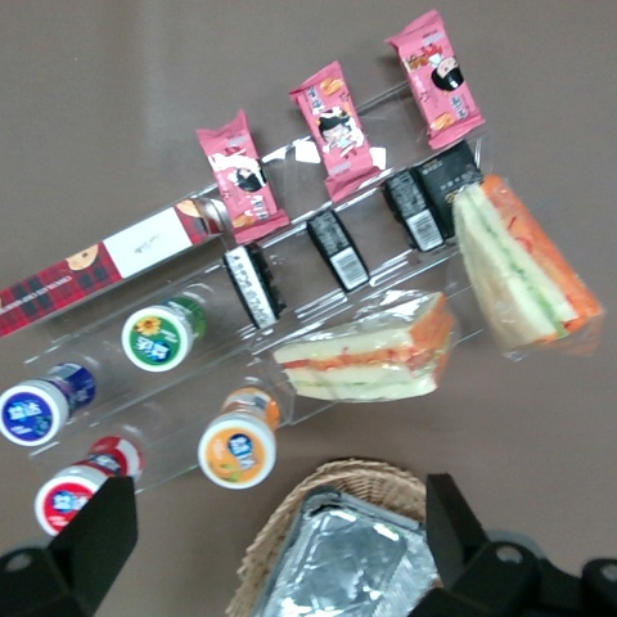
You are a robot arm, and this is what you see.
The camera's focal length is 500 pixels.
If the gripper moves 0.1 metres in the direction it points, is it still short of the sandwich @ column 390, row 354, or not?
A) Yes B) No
A
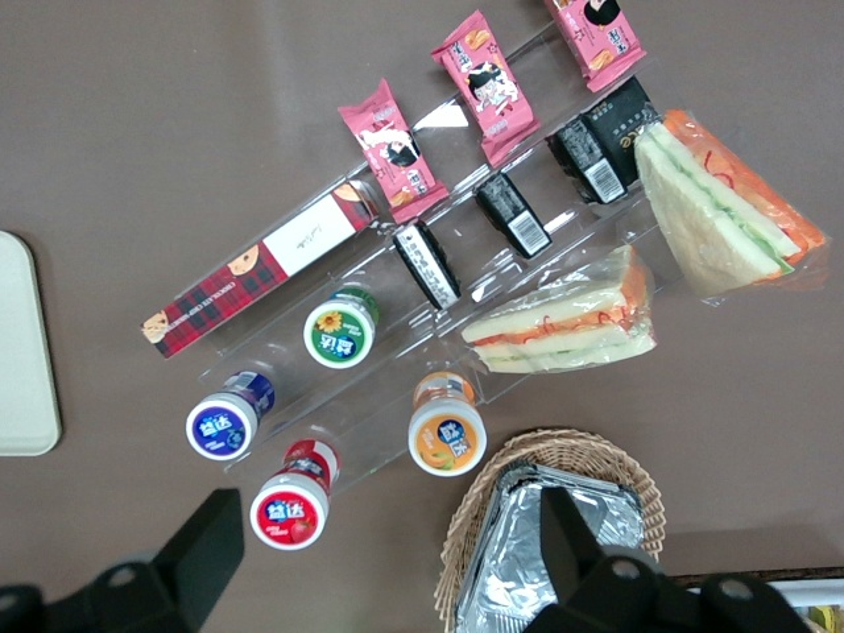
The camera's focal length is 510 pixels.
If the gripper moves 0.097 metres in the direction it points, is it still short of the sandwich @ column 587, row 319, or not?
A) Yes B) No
A
